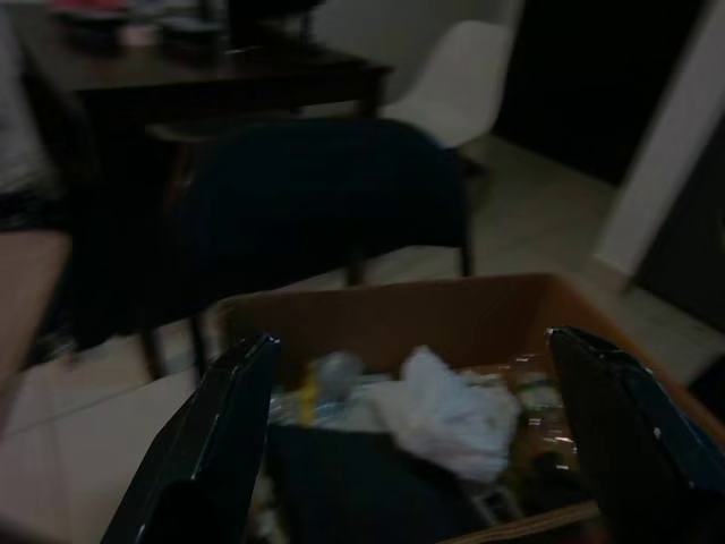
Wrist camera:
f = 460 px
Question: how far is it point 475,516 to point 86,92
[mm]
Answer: 883 mm.

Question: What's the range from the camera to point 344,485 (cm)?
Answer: 45.3 cm.

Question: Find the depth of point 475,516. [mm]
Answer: 518 mm.

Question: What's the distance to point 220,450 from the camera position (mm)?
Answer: 74 mm.

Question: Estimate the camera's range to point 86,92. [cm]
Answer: 80.3 cm.

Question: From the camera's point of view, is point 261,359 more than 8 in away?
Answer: No.

